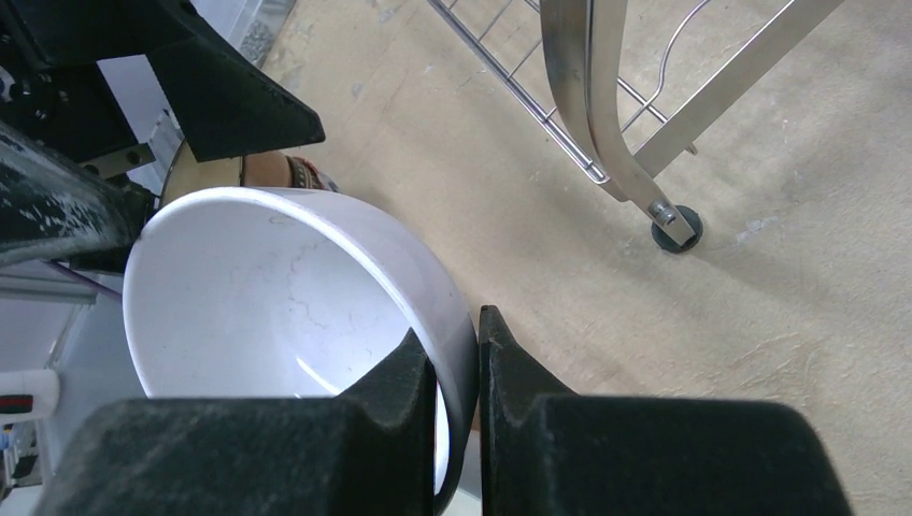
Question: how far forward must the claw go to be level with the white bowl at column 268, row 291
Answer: Approximately 1.3 cm

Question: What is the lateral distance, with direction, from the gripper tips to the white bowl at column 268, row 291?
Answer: Left by 6.7 cm

